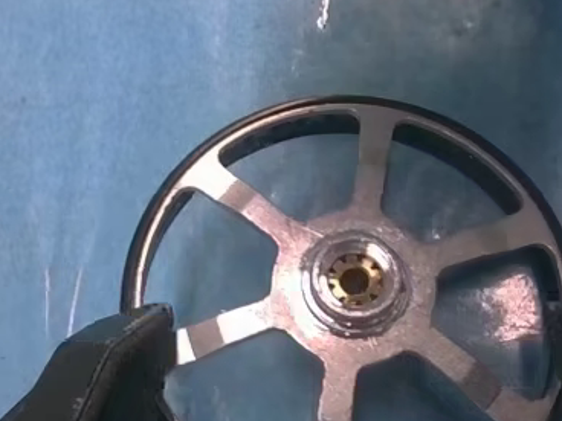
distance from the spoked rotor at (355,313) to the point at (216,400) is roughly 4.3 centimeters
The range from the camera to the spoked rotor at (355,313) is 10.8 centimeters.
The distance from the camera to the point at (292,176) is 13.7 centimeters.
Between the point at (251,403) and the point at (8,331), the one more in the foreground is the point at (251,403).
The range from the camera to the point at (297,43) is 15.3 centimeters.
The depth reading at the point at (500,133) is 13.2 centimeters.
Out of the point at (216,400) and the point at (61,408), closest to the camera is the point at (61,408).
